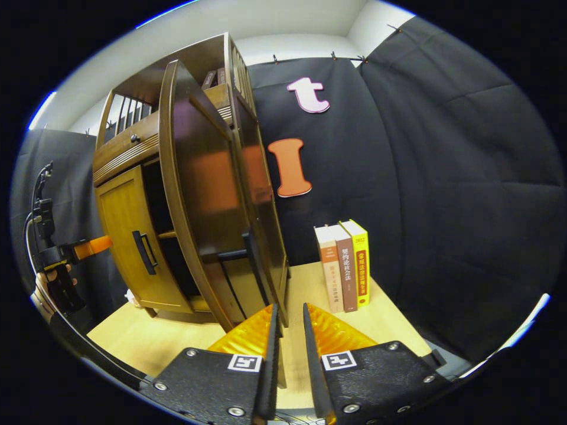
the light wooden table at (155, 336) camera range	0.425 m.
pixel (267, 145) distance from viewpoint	0.911 m.
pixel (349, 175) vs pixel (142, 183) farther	Pixel (349, 175).
